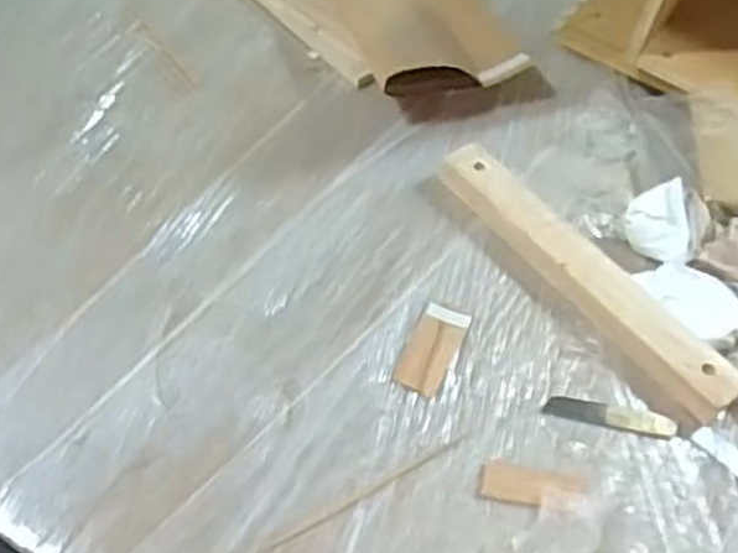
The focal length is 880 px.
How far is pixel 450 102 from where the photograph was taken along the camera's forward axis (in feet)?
2.70

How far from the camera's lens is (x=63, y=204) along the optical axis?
71.2 cm

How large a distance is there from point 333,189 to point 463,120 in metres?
0.15

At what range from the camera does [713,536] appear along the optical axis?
0.62 m

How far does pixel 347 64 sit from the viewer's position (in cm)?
83.3

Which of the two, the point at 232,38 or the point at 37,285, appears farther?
the point at 232,38

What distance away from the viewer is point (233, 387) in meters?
0.63

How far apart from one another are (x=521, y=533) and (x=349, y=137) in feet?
1.24

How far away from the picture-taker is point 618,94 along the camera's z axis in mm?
862

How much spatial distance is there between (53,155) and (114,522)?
33.3 cm

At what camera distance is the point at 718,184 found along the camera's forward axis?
76.0 centimetres

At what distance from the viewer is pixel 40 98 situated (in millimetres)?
760

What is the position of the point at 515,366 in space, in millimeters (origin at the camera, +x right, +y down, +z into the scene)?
(108, 68, 676)

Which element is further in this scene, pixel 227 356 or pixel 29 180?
pixel 29 180

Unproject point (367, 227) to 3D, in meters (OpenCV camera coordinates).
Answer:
(-0.003, -0.041, 0.737)

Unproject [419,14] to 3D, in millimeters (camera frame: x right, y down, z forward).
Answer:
(46, -249, 851)

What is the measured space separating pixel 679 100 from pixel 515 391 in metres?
0.34

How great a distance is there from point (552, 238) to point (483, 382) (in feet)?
0.46

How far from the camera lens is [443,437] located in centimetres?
63.2

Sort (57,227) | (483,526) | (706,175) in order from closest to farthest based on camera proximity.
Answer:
(483,526) → (57,227) → (706,175)

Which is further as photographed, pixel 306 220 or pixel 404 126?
pixel 404 126

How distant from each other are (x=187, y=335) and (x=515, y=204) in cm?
28.6

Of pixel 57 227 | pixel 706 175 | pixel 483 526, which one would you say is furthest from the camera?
pixel 706 175
